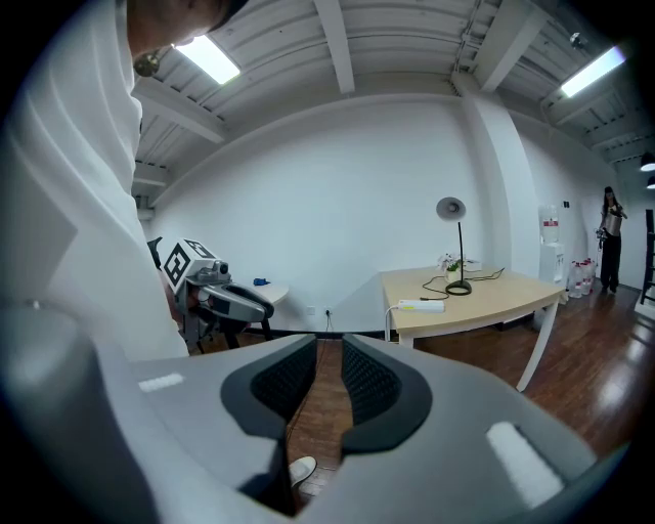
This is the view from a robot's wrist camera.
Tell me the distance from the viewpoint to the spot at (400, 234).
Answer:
I'd say 1359 mm.
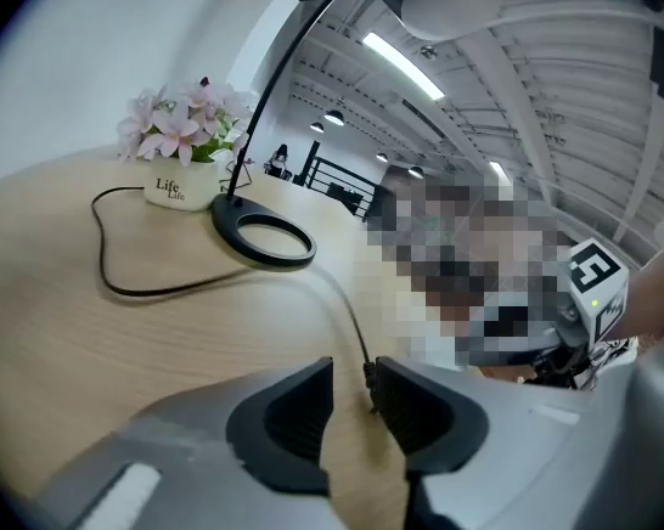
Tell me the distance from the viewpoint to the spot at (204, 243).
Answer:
I'd say 209 mm.
